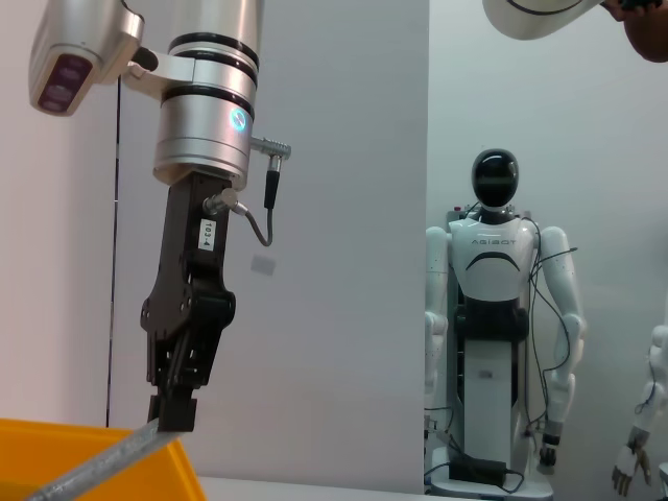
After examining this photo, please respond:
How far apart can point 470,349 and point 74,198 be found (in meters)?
1.820

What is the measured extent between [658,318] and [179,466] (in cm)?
240.4

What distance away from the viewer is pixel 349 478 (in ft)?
2.490

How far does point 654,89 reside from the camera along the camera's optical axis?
245.6 cm

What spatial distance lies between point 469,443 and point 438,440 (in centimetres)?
11.1

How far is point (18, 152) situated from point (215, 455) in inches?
16.25

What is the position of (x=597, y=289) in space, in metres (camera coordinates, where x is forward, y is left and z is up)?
(2.485, -1.048, -0.141)

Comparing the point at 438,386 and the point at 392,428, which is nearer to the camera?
the point at 392,428

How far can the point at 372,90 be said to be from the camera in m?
0.773

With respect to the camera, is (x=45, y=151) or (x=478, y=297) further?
(x=478, y=297)

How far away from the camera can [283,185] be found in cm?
78.2

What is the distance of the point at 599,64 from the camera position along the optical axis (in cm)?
248.1

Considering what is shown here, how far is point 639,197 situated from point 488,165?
2.442 feet

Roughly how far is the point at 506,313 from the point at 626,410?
2.266 feet

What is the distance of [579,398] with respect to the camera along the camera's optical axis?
97.97 inches

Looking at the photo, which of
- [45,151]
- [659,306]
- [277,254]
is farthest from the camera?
[659,306]

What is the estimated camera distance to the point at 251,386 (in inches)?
30.64

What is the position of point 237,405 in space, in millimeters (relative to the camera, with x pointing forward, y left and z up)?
(780, 109, -186)

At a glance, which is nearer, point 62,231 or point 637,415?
point 62,231

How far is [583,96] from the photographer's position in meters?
2.491

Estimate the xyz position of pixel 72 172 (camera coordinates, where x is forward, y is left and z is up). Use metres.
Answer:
(0.733, 0.291, 0.092)

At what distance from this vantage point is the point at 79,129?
0.745 meters

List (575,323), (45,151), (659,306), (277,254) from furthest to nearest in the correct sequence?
(659,306) > (575,323) > (277,254) > (45,151)
